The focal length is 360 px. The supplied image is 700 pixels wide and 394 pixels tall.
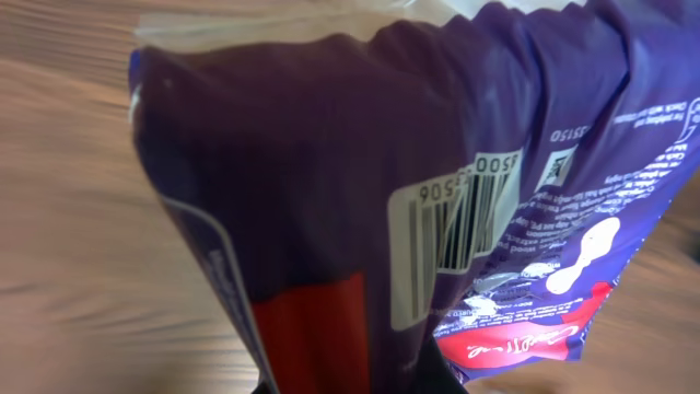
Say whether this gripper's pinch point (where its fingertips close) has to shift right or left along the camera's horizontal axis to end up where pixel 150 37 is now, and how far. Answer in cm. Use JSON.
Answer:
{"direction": "left", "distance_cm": 11.3}

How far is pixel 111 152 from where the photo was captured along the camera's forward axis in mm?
224

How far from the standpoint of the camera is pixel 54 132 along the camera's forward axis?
0.22 metres

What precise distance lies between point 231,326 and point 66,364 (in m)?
0.14

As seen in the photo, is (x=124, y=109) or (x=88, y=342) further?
(x=88, y=342)

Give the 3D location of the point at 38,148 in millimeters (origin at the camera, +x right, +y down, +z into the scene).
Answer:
(-198, -32, 223)

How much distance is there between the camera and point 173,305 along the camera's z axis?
26.7cm

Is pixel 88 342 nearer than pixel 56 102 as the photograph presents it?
No

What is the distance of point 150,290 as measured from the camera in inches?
10.30

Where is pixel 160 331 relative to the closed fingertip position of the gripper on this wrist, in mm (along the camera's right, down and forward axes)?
(-148, 70, 180)

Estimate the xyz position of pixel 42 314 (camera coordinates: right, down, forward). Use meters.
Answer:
(-0.236, 0.089, 0.269)

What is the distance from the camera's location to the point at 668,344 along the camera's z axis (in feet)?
0.93

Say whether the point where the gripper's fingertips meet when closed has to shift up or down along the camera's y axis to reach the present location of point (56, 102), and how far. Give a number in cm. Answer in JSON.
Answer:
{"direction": "up", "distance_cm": 9.2}

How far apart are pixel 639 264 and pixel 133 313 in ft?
1.24

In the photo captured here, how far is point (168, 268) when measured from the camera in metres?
0.26

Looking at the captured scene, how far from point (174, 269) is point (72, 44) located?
153mm

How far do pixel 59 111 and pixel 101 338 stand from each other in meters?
0.18

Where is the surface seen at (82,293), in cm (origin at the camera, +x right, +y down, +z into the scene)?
(-20.1, 7.1, 26.2)

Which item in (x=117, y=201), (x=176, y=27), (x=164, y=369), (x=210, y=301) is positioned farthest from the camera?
(x=164, y=369)

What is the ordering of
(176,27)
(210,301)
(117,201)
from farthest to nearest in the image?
(210,301) > (117,201) > (176,27)

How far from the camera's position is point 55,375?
291 millimetres

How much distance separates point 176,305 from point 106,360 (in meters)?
0.09

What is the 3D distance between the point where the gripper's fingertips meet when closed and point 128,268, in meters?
0.23

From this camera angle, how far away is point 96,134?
0.721 ft

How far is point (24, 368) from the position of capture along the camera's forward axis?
28.8cm

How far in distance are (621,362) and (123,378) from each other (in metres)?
0.41

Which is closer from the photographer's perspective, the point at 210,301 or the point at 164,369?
the point at 210,301
